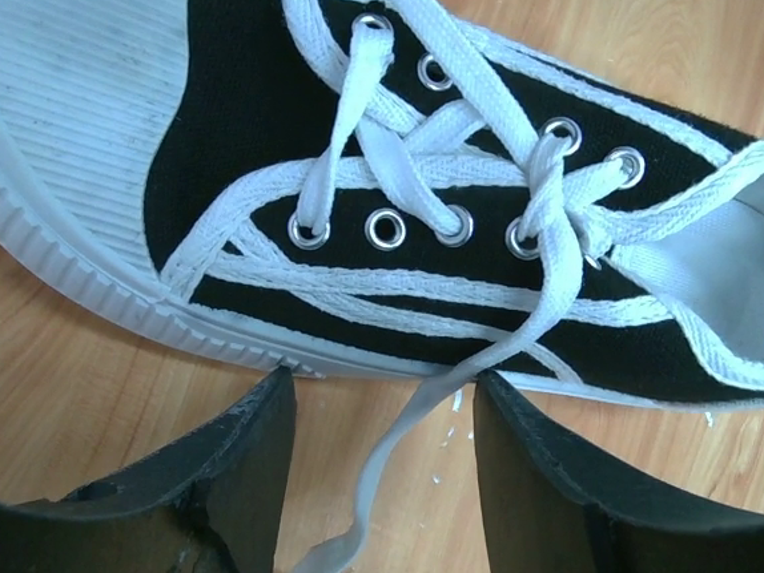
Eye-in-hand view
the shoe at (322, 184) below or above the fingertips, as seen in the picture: above
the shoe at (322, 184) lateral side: left
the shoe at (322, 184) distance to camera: 116 millimetres
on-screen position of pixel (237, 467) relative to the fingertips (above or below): below
